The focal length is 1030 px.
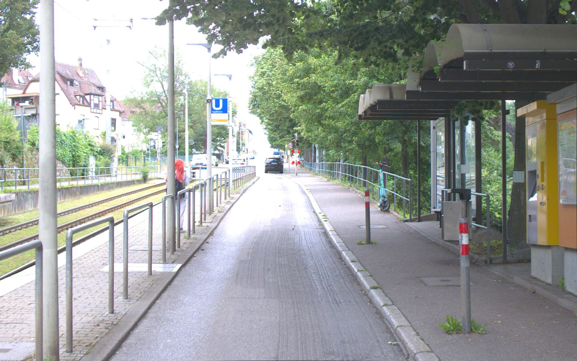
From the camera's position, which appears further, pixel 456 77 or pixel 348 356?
pixel 456 77

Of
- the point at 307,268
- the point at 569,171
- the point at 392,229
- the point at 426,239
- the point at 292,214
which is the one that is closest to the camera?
the point at 569,171

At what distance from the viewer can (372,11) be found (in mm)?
17309

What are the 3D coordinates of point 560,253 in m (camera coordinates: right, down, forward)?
(2.93, 0.82, 11.00)

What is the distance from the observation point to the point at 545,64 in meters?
9.28

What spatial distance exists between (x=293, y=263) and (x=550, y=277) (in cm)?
465

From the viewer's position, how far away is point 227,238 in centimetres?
1958

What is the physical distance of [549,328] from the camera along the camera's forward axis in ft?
29.1

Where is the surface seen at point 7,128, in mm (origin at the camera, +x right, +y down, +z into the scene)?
(-12728, -2205, 47045)

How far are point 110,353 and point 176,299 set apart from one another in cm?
334

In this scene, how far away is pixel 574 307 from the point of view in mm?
9745

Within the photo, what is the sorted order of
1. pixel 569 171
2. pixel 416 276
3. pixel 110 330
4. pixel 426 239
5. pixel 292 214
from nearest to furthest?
pixel 110 330 < pixel 569 171 < pixel 416 276 < pixel 426 239 < pixel 292 214

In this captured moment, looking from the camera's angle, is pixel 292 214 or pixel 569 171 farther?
pixel 292 214

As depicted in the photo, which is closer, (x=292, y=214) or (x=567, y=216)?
(x=567, y=216)

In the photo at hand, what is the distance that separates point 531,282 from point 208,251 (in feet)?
22.5

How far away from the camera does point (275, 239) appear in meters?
19.1

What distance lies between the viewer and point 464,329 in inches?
341

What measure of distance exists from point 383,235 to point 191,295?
8.42 metres

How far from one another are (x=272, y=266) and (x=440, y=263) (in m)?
2.35

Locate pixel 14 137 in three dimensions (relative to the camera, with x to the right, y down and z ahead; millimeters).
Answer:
(-12982, -1850, 49103)

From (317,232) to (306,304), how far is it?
10.6 metres

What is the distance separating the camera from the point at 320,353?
8.21 meters

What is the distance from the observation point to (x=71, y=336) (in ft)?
27.2
